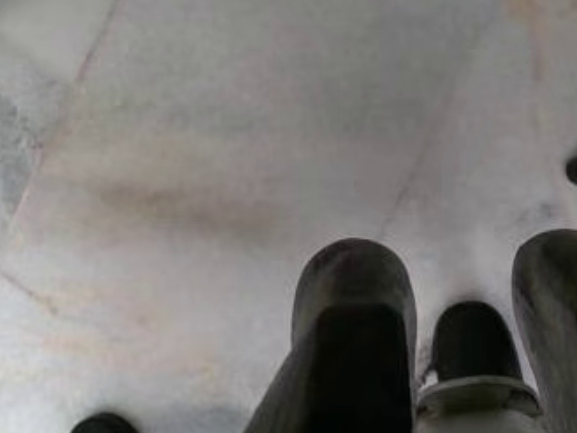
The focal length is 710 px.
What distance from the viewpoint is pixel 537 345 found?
0.291ft

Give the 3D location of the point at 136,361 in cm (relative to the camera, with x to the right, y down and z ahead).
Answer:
(-14.1, 13.7, 68.1)

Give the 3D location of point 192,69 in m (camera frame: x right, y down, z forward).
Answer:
(-0.088, -0.135, 0.683)

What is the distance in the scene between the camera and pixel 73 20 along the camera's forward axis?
0.709 m

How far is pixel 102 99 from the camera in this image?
69.9 cm

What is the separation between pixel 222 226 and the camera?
670 mm

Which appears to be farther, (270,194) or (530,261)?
(270,194)

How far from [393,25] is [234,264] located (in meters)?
0.264

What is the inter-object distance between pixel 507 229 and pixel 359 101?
0.178 meters

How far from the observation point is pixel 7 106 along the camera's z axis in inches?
28.32

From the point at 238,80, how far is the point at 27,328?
1.011ft

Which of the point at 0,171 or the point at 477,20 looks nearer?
the point at 477,20

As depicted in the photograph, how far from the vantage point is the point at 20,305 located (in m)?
0.708

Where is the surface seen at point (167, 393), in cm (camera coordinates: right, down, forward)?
(-11.1, 16.5, 67.3)

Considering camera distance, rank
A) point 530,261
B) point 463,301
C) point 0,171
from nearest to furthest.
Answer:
point 530,261 → point 463,301 → point 0,171

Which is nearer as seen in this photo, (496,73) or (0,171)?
(496,73)

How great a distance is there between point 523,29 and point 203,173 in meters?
0.322

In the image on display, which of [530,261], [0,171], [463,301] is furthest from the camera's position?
[0,171]

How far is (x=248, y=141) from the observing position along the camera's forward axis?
669 millimetres

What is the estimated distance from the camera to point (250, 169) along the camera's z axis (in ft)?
2.191

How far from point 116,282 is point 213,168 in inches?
5.53

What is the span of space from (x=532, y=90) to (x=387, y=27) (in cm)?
14.4

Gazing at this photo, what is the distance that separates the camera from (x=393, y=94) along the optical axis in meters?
0.647
